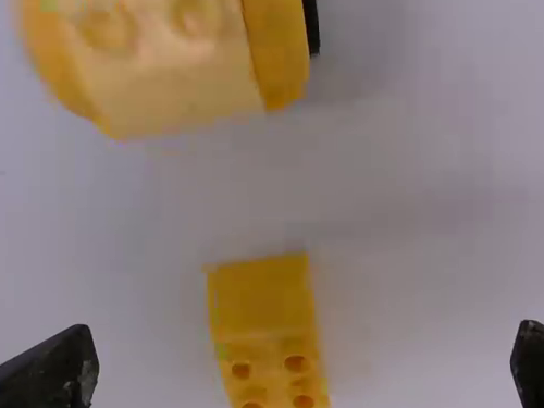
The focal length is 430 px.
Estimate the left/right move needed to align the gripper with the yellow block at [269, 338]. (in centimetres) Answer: Left by 1.0 cm.
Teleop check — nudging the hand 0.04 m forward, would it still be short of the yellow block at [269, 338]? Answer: No.
